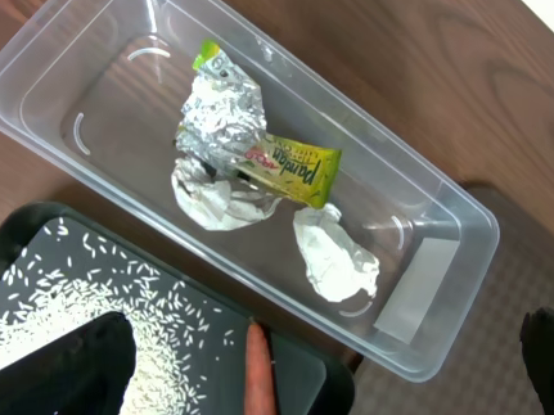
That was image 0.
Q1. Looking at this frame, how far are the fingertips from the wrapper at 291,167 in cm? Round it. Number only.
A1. 23

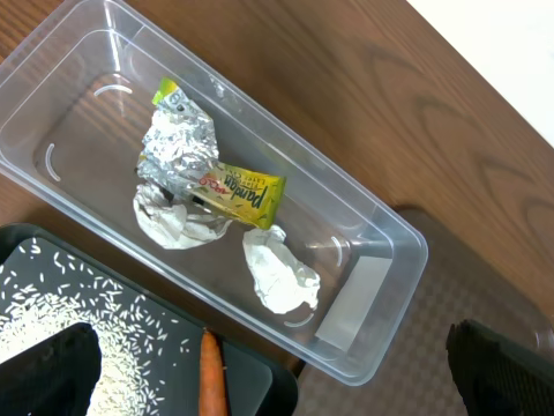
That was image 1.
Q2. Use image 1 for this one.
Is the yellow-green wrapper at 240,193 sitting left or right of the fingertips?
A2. left

